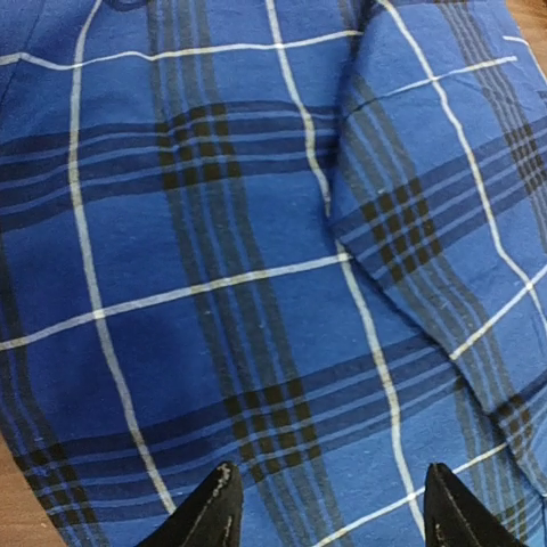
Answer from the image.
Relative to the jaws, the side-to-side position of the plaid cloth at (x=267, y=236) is 3 centimetres left.
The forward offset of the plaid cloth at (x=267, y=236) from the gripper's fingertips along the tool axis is 9 centimetres.
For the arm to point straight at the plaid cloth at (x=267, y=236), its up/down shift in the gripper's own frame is 4 centimetres up.
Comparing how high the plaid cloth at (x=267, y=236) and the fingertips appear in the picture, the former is higher.
